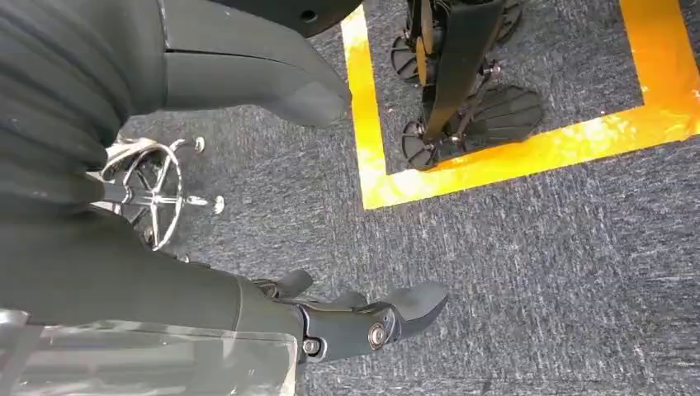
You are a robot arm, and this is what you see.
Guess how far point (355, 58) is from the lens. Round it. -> 0.81 m
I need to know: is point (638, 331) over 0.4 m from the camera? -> yes
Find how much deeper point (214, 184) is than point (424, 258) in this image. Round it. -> 0.35 m
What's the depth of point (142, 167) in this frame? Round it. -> 1.13 m
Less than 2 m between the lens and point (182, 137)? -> yes
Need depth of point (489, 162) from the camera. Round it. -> 0.63 m
